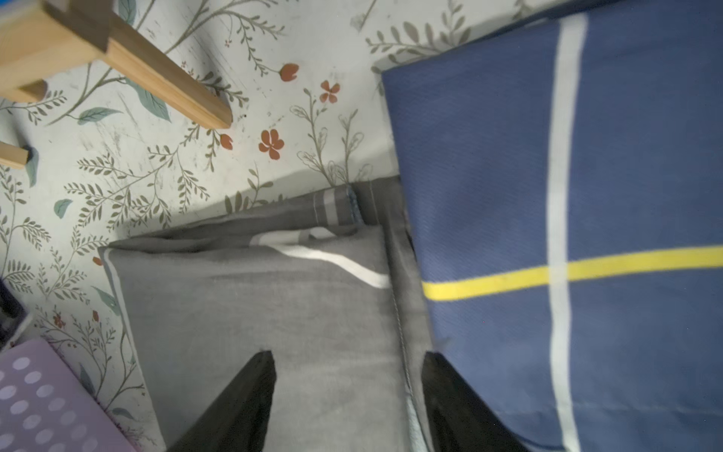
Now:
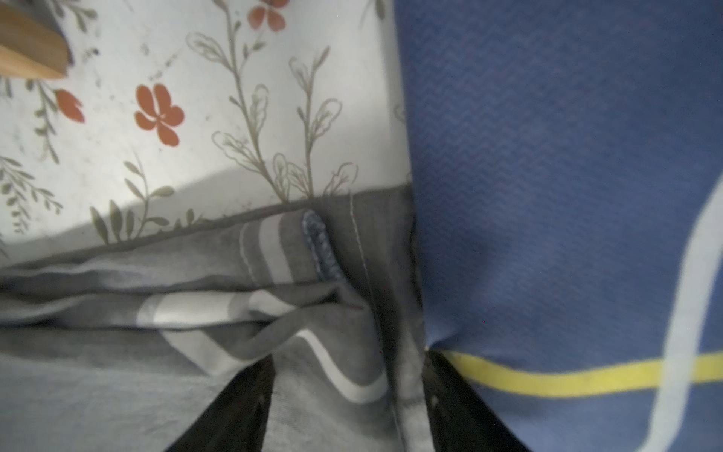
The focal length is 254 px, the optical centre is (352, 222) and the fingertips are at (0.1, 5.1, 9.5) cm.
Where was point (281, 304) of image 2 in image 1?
[329, 233]
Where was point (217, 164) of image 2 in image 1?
[298, 167]
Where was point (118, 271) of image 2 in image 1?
[245, 219]
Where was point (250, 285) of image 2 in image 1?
[314, 224]
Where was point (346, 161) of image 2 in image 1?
[366, 163]
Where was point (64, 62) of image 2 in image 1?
[229, 120]
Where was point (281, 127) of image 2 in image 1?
[333, 147]
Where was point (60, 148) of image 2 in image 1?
[216, 164]
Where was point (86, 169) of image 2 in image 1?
[227, 174]
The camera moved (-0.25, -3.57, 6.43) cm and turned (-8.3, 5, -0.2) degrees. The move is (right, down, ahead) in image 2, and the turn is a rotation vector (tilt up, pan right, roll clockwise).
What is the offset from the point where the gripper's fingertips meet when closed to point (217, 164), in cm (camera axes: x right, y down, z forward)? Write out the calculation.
Match in image 1: (298, 167)
Lens distortion: small
Without the rotation = (298, 167) rotated by (8.3, -5, 0.2) degrees = (272, 125)
Disparity in x = 272 - 217 = 55 px
Pixels from centre = 272 - 352 = -80 px
Depth = (focal length · move right - pixels from centre · move ahead) / disparity = (254 · (-0.25) - (-80) · 6.43) / 55 = (-63.5 - (-514.4)) / 55 = 450.9 / 55 = 8.2 cm
Right of the camera ≈ -4.3 cm
Down from the camera ≈ -1.7 cm
Offset = (right, down, depth) - fingertips = (-4.3, -1.7, 8.2) - (0.1, 5.1, 9.5) = (-4.4, -6.8, -1.3) cm
Is that point where the fingertips would close? no
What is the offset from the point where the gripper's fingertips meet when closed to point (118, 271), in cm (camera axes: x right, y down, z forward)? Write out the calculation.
Match in image 1: (245, 219)
Lens distortion: small
Without the rotation = (245, 219) rotated by (8.3, -5, 0.2) degrees = (216, 180)
Disparity in x = 216 - 118 = 98 px
Pixels from centre = 216 - 352 = -136 px
Depth = (focal length · move right - pixels from centre · move ahead) / disparity = (254 · (-0.25) - (-136) · 6.43) / 98 = (-63.5 - (-874.48)) / 98 = 810.98 / 98 = 8.3 cm
Right of the camera = (x - centre x) · depth / focal length = (118 - 352) · 8.3 / 254 = -7.6 cm
Down from the camera = (y - centre y) · depth / focal length = (271 - 222) · 8.3 / 254 = 1.6 cm
Offset = (right, down, depth) - fingertips = (-7.6, 1.6, 8.3) - (0.1, 5.1, 9.5) = (-7.7, -3.5, -1.2) cm
Is that point where the fingertips would close? no
